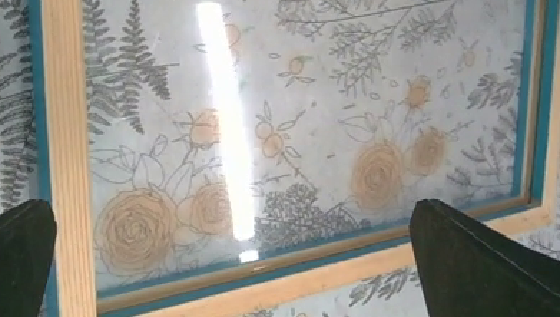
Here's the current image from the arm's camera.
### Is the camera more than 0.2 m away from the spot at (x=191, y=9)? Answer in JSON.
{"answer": true}

